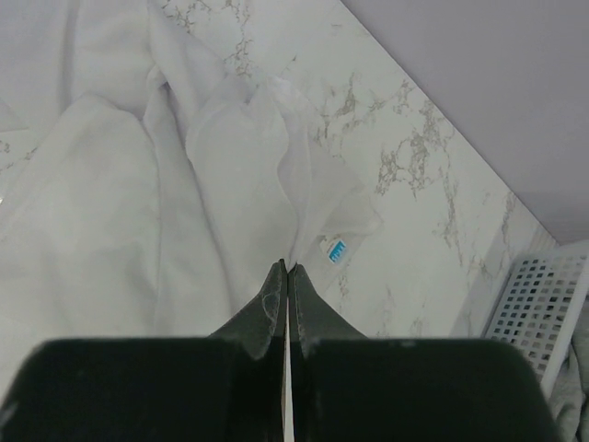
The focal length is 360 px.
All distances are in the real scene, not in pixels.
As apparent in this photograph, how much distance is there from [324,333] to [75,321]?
0.823 ft

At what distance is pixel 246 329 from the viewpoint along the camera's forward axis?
8.2cm

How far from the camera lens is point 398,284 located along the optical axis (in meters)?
0.383

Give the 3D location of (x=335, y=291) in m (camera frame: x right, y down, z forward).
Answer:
(0.041, 0.068, 0.351)

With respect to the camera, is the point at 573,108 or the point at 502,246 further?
the point at 502,246

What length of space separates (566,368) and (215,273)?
1.042 feet

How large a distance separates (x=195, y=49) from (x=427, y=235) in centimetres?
29.9

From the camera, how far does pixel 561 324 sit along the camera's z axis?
336 mm

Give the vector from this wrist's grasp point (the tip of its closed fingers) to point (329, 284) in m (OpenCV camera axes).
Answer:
(0.038, 0.039, 0.199)

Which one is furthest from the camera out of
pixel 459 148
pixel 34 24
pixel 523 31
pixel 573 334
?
pixel 459 148

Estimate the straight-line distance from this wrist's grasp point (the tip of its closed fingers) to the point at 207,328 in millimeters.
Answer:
179

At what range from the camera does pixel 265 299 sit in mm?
103

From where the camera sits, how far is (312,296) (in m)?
0.105

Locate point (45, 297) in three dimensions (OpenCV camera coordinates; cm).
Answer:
(-17.6, 5.4, 25.4)

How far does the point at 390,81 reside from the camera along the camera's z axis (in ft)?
1.292

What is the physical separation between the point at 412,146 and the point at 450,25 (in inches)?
4.79

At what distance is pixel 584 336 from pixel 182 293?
0.358 m

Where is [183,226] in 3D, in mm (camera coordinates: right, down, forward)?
(-90, 3, 296)

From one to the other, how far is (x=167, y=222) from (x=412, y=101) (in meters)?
0.296

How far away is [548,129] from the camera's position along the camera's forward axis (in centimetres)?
36.6

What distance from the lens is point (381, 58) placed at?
390 millimetres

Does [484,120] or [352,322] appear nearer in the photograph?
[352,322]

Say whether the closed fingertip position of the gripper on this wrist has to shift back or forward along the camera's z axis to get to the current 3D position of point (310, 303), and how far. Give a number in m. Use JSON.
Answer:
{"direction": "back", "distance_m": 0.049}

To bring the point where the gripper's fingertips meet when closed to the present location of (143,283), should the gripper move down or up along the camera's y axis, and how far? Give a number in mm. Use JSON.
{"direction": "down", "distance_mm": 27}

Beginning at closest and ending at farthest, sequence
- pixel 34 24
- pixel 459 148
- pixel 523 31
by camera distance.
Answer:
pixel 34 24 → pixel 523 31 → pixel 459 148

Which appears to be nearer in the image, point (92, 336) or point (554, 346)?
point (92, 336)

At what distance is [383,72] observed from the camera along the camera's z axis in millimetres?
390
